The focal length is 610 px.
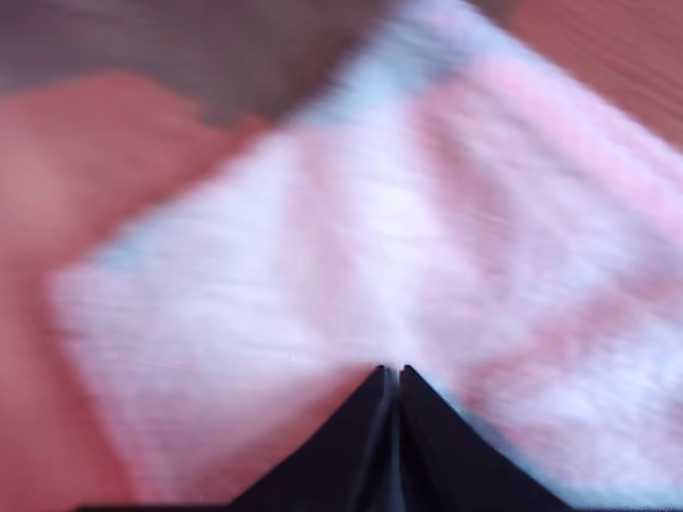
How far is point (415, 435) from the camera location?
3.90 inches

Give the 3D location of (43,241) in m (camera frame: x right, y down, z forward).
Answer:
(-0.090, -0.004, 0.192)

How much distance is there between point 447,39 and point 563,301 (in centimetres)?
9.1

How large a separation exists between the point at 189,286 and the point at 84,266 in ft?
0.13

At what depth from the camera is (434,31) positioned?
185 millimetres

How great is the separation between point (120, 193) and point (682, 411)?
0.16 m

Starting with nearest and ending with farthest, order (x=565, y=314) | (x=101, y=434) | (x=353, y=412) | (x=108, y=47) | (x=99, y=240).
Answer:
(x=353, y=412) → (x=565, y=314) → (x=101, y=434) → (x=99, y=240) → (x=108, y=47)

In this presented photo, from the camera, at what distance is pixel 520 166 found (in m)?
0.15

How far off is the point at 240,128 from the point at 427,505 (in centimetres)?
13.5

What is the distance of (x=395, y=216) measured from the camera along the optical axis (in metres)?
0.15

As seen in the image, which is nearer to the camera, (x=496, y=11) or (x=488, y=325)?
(x=488, y=325)

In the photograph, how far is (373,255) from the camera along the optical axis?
0.501 ft

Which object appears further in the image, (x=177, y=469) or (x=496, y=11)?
(x=496, y=11)

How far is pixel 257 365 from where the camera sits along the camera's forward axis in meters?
0.15

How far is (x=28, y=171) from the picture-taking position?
205mm

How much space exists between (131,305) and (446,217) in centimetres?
8.6

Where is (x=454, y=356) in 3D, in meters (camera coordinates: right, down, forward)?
(0.025, 0.022, 0.134)

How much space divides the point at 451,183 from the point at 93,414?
110 mm

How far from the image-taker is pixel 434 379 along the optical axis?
0.437 feet

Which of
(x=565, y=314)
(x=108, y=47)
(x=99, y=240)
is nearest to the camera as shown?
(x=565, y=314)

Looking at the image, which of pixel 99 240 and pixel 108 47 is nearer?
pixel 99 240

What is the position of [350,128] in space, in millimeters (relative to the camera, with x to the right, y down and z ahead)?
(3, -37, 176)

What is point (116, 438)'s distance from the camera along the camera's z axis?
0.15 meters
